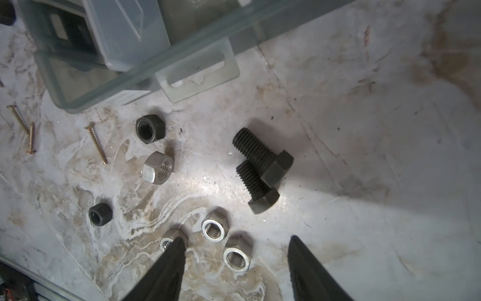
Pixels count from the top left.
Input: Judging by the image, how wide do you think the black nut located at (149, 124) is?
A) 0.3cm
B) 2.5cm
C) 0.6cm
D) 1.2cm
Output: B) 2.5cm
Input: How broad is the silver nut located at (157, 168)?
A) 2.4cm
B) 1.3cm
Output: A) 2.4cm
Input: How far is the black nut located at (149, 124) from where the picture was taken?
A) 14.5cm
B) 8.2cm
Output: A) 14.5cm
